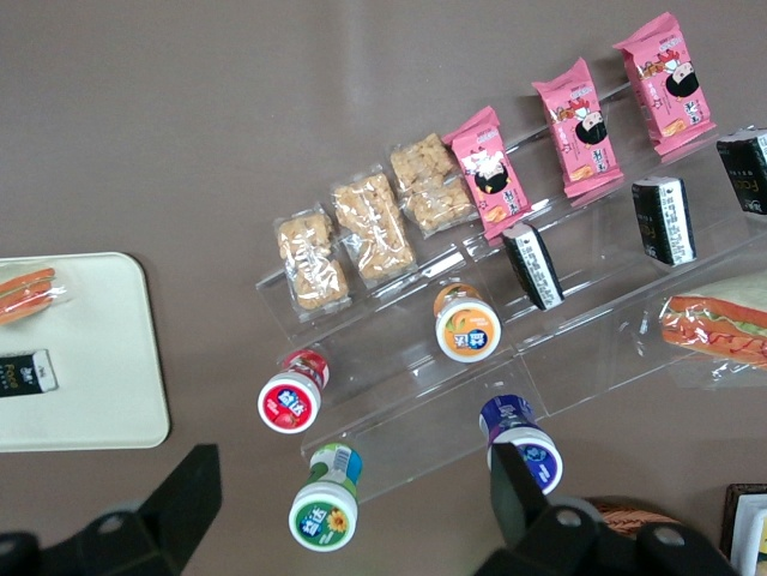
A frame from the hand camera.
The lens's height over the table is 55 cm.
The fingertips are 41 cm off the table.
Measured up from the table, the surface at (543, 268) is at 14 cm.
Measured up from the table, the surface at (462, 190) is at 5 cm.
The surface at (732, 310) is 20 cm above the table.
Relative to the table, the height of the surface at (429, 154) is 3 cm.
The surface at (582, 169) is 6 cm above the table.
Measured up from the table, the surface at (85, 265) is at 0 cm.
